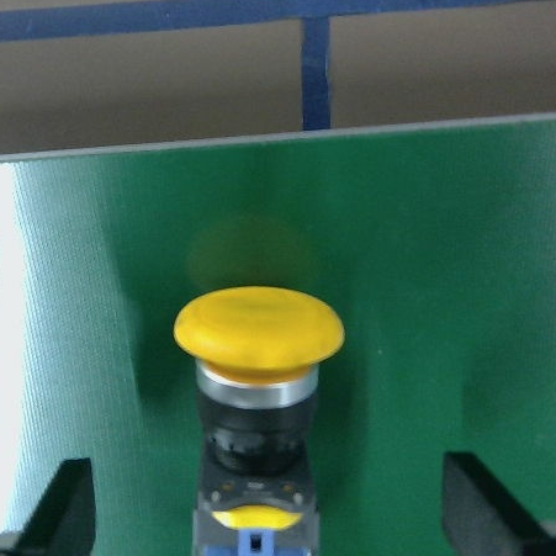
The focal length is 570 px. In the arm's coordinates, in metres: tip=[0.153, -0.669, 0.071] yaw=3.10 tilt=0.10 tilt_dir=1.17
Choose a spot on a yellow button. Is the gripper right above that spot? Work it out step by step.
Yellow button: at (257, 334)
Spot straight below the gripper: (265, 470)
Offset right in the image: about -0.003 m
Offset up in the image: about 0.045 m
Image right, in the arm's axes = (cos(yaw), sin(yaw)) = (cos(3.10), sin(3.10)) = (-0.999, 0.042)
Image up, in the arm's axes = (-sin(yaw), cos(yaw)) = (-0.042, -0.999)
Move = offset right * image right + offset up * image up = -0.003 * (-0.999, 0.042) + 0.045 * (-0.042, -0.999) = (0.001, -0.045) m
Goal = tip + move = (0.153, -0.669) + (0.001, -0.045) = (0.154, -0.714) m
Distance to move = sqrt(0.001^2 + (-0.045)^2) = 0.045 m
Lined up (within 0.02 m)? 0.045 >= 0.02, so no
